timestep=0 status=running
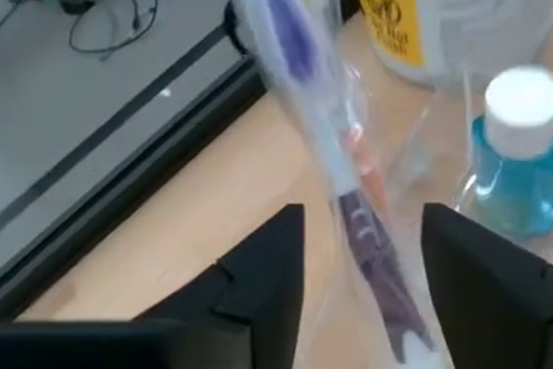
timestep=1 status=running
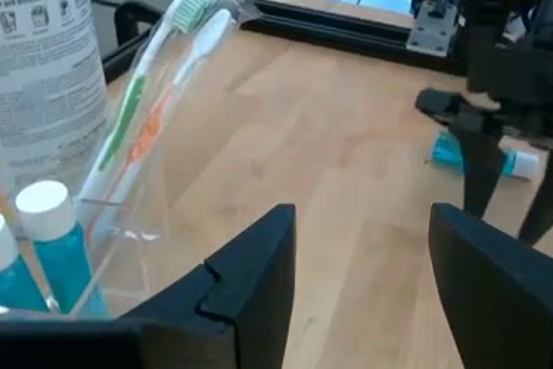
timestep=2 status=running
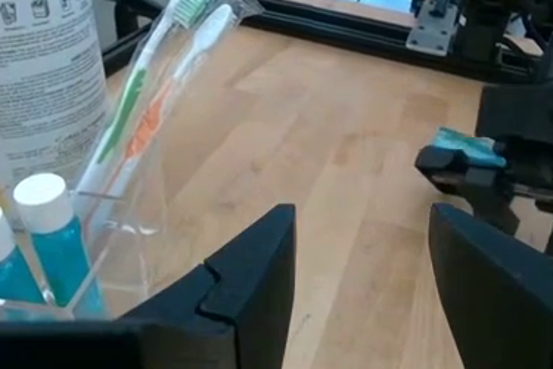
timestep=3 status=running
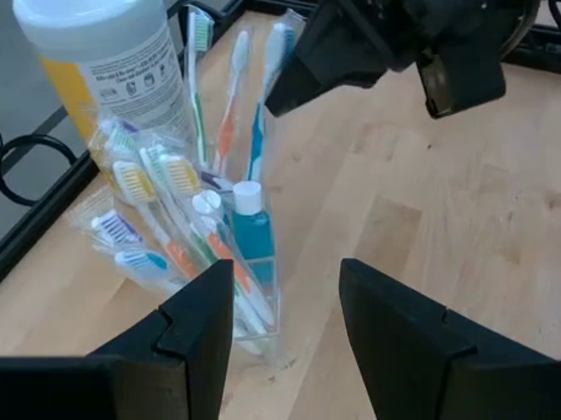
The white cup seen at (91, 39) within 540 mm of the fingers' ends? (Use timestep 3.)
Yes
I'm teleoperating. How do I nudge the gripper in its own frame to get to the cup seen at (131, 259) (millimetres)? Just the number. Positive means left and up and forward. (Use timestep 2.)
[132, -128, 170]
